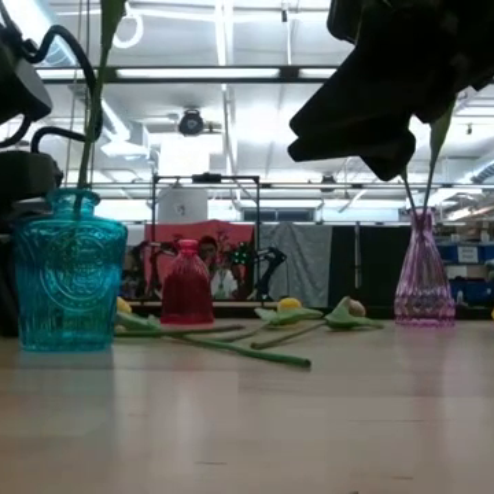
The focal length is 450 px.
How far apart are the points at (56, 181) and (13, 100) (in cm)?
6.9
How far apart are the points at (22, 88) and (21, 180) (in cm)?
7.4
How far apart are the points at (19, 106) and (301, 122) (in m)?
0.231
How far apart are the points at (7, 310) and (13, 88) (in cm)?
16.9
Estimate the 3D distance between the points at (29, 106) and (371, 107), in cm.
26.6
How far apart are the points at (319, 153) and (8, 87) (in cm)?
23.6
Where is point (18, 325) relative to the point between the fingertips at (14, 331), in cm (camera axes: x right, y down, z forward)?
0.3, -0.4, 0.0
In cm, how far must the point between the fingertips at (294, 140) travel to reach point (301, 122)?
1.9
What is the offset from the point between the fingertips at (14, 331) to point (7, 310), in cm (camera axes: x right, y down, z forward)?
-0.1, -1.7, -0.8
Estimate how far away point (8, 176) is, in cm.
32.1
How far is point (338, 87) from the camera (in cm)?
25.6
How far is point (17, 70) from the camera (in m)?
0.333
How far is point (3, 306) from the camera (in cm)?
34.2
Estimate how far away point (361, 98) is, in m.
0.250
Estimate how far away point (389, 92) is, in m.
0.245
